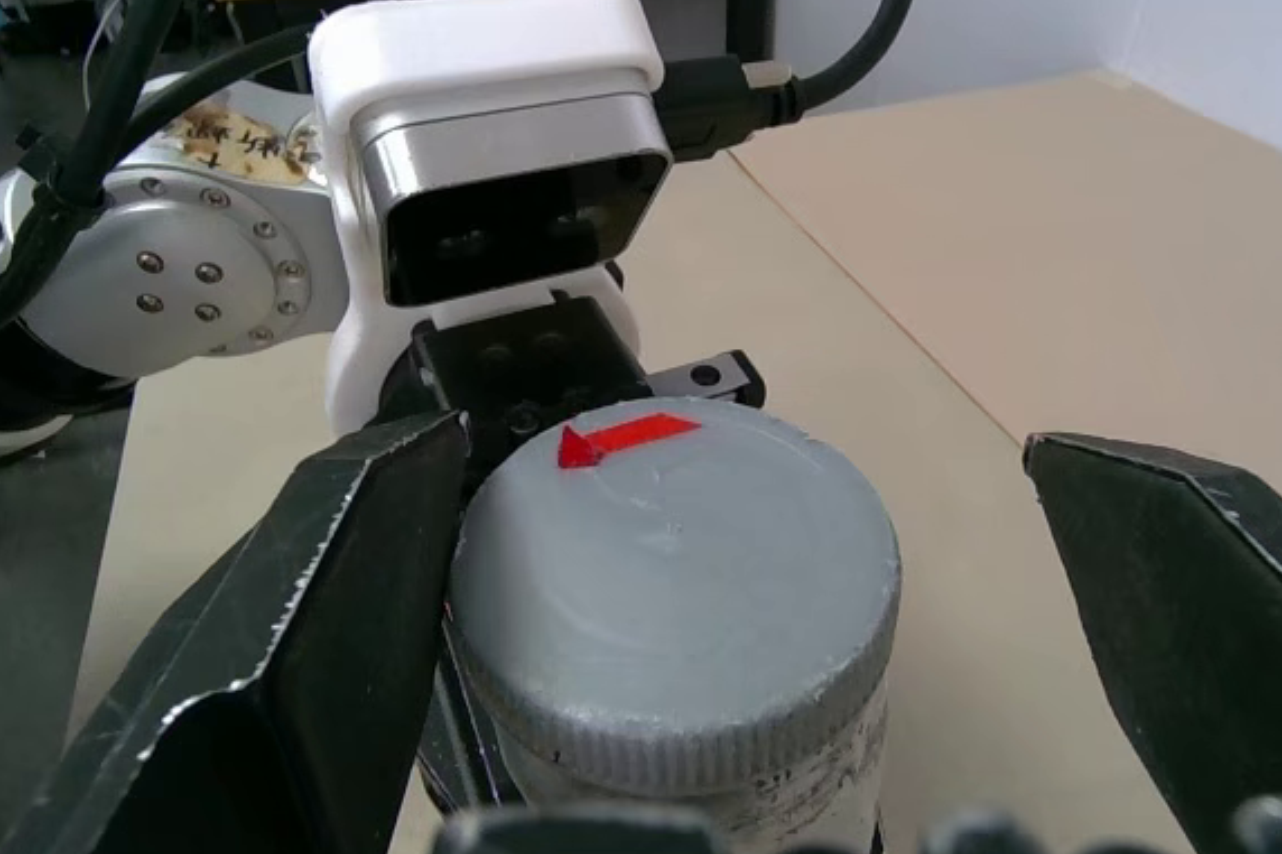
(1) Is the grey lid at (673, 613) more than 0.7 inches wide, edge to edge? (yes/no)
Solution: yes
